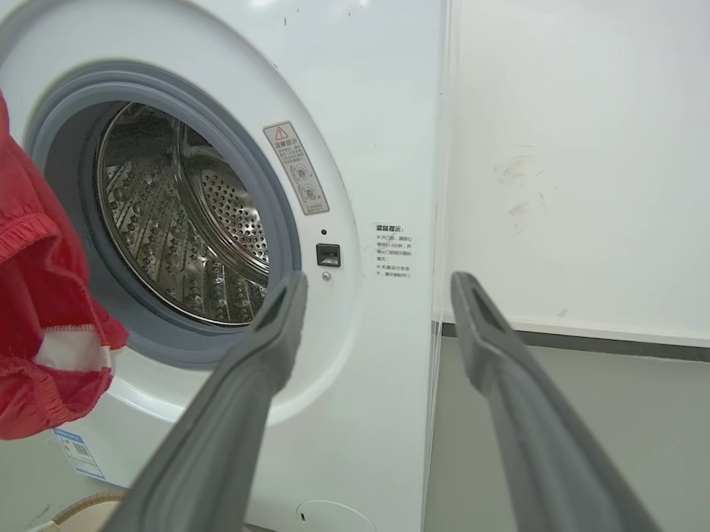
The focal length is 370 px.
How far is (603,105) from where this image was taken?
27.80 inches

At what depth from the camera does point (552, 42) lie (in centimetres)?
68.9

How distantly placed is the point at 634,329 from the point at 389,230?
0.888 metres

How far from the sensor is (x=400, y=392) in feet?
1.202

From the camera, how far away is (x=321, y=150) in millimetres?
302

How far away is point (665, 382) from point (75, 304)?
108.5 centimetres

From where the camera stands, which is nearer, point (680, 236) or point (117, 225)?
point (117, 225)

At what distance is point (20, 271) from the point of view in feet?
0.811

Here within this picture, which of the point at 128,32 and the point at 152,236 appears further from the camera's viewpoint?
the point at 152,236

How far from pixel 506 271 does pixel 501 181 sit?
22.8 centimetres

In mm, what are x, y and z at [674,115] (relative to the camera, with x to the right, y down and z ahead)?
(637, -301, 675)

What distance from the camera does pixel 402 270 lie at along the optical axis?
310 mm

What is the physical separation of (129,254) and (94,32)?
0.315 meters

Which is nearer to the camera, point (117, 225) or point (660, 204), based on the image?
point (117, 225)

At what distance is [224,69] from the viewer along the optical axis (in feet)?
0.982

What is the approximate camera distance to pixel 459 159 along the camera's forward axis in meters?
0.828

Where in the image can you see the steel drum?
[183, 222]

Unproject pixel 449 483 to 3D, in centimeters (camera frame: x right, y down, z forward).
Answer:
(16.5, 38.3, 63.0)
